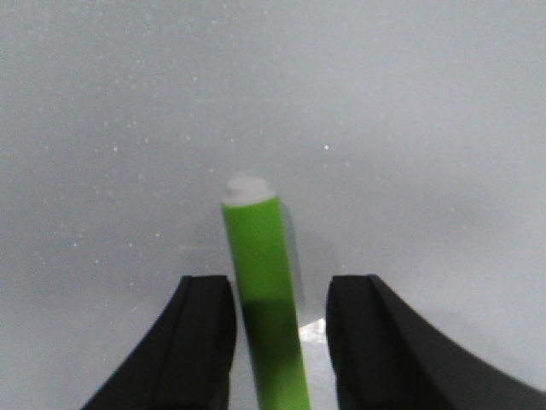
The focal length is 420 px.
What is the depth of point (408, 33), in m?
0.114
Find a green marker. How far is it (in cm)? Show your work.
Pixel: (251, 207)
Edges: (240, 298), (291, 290)
Size in the image = √((291 − 240)² + (298 − 290)²) = 52 px
True size ≈ 1.5 cm
Depth = focal length × true size ÷ size in the image = 420 × 1.5 ÷ 52 = 12.1 cm
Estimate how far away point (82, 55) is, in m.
0.112
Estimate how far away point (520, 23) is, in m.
0.114
